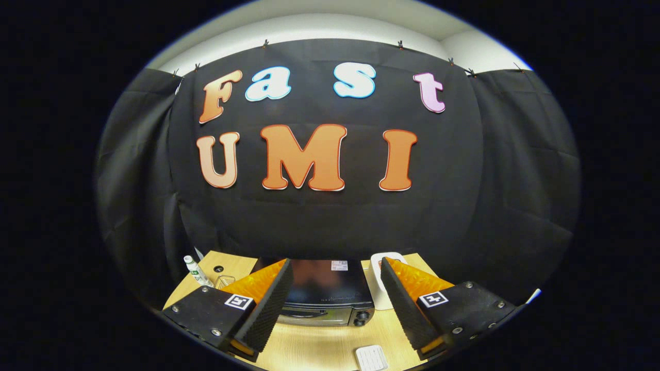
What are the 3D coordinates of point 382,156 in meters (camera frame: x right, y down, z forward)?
(0.191, -0.163, 0.643)

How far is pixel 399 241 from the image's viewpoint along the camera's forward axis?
2.466 ft

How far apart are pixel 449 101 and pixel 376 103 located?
0.411 metres

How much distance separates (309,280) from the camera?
368 millimetres

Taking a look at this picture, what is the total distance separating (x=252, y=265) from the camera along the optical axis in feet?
2.072

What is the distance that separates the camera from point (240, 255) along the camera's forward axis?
756mm

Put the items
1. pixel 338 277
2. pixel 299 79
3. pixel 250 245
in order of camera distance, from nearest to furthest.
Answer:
pixel 338 277
pixel 299 79
pixel 250 245

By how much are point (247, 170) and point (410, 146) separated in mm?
692

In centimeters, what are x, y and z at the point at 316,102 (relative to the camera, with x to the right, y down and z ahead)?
(-7.3, -40.5, 57.6)

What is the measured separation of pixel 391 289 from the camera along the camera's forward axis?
0.341 feet

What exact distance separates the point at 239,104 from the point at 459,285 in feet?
2.829

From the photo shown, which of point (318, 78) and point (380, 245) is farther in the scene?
point (380, 245)

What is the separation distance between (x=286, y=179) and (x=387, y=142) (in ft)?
1.437

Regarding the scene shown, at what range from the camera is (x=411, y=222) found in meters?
0.727

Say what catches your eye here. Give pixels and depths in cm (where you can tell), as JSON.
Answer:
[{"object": "wooden table", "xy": [330, 345]}, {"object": "black toaster oven", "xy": [330, 296], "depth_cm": 31.4}, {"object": "white container", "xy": [377, 290]}, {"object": "white plastic bottle", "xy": [195, 270]}, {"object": "small clear glass", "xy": [223, 281]}]

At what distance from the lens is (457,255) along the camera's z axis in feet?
2.638

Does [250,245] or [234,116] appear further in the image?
[250,245]

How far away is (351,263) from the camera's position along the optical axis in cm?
44.5
